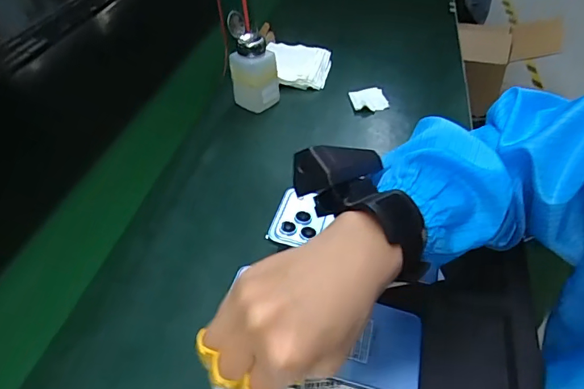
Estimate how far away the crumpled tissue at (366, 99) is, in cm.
67.9
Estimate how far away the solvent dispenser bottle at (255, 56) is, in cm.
64.6
